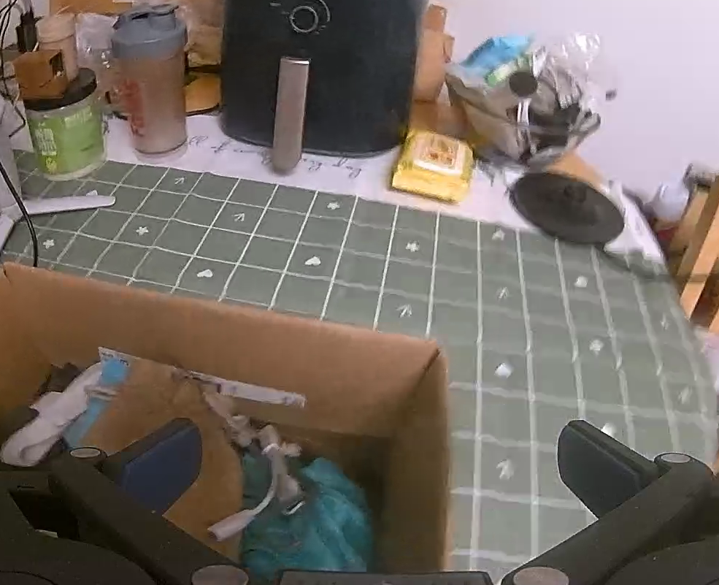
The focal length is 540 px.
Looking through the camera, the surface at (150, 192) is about 61.1 cm away.
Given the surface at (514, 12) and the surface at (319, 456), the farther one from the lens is the surface at (514, 12).
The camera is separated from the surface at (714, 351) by 56.2 cm.
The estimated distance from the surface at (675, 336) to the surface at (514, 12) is 62.3 cm.
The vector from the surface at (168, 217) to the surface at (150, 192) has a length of 5.8 cm.
